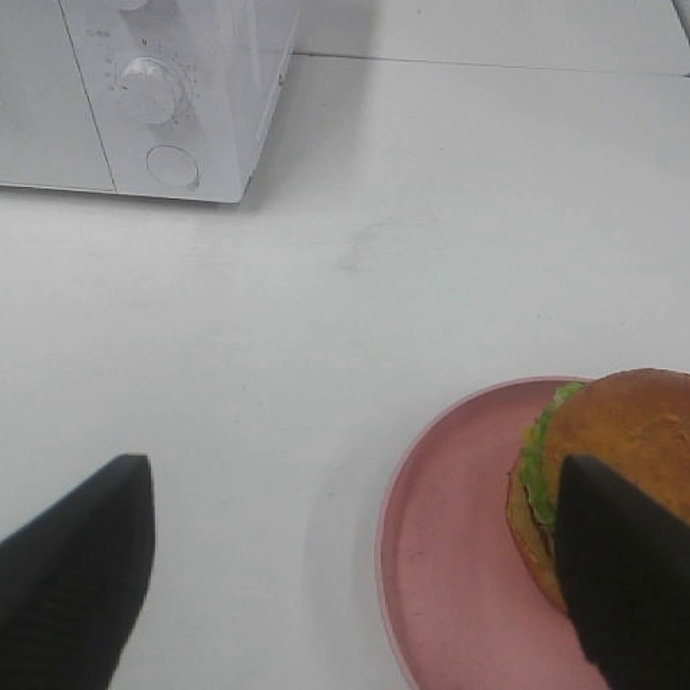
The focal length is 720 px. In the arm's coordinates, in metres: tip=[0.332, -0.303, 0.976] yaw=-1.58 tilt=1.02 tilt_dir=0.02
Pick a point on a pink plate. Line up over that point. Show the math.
Pink plate: at (470, 624)
Spot straight below the gripper: below the image
Offset right in the image ≈ 0.047 m
Offset up in the image ≈ 0.040 m
Image right, in the arm's axes = (cos(yaw), sin(yaw)) = (cos(-1.58), sin(-1.58)) = (-0.009, -1.000)
Image up, in the arm's axes = (-sin(yaw), cos(yaw)) = (1.000, -0.009)
Move = offset right × image right + offset up × image up = 0.047 × (-0.009, -1.000) + 0.040 × (1.000, -0.009) = (0.040, -0.047) m
New position = tip + move = (0.332, -0.303) + (0.040, -0.047) = (0.372, -0.350) m
Length of the move = √(0.040² + (-0.047)²) = 0.062 m
Lined up already (within 0.02 m)? 0.062 ≥ 0.02, so no
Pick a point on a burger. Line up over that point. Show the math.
Burger: at (669, 430)
Spot straight below the gripper: below the image
Offset right in the image ≈ 0.107 m
Offset up in the image ≈ 0.074 m
Image right, in the arm's axes = (cos(yaw), sin(yaw)) = (cos(-1.58), sin(-1.58)) = (-0.009, -1.000)
Image up, in the arm's axes = (-sin(yaw), cos(yaw)) = (1.000, -0.009)
Move = offset right × image right + offset up × image up = 0.107 × (-0.009, -1.000) + 0.074 × (1.000, -0.009) = (0.073, -0.108) m
New position = tip + move = (0.332, -0.303) + (0.073, -0.108) = (0.405, -0.411) m
Length of the move = √(0.073² + (-0.108)²) = 0.130 m
Lined up already (within 0.02 m)? 0.130 ≥ 0.02, so no
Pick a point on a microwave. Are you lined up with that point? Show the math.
Microwave: at (114, 97)
Spot straight below the gripper: below the image
Offset right in the image ≈ -0.159 m
Offset up in the image ≈ 0.348 m
Image right, in the arm's axes = (cos(yaw), sin(yaw)) = (cos(-1.58), sin(-1.58)) = (-0.009, -1.000)
Image up, in the arm's axes = (-sin(yaw), cos(yaw)) = (1.000, -0.009)
Move = offset right × image right + offset up × image up = -0.159 × (-0.009, -1.000) + 0.348 × (1.000, -0.009) = (0.349, 0.156) m
New position = tip + move = (0.332, -0.303) + (0.349, 0.156) = (0.681, -0.147) m
Length of the move = √(0.349² + 0.156²) = 0.382 m
Lined up (within 0.02 m)? 0.382 ≥ 0.02, so no
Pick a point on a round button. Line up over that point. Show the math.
Round button: at (171, 166)
Spot straight below the gripper: below the image
Offset right in the image ≈ -0.133 m
Offset up in the image ≈ 0.342 m
Image right, in the arm's axes = (cos(yaw), sin(yaw)) = (cos(-1.58), sin(-1.58)) = (-0.009, -1.000)
Image up, in the arm's axes = (-sin(yaw), cos(yaw)) = (1.000, -0.009)
Move = offset right × image right + offset up × image up = -0.133 × (-0.009, -1.000) + 0.342 × (1.000, -0.009) = (0.343, 0.130) m
New position = tip + move = (0.332, -0.303) + (0.343, 0.130) = (0.675, -0.173) m
Length of the move = √(0.343² + 0.130²) = 0.367 m
Lined up already (within 0.02 m)? 0.367 ≥ 0.02, so no
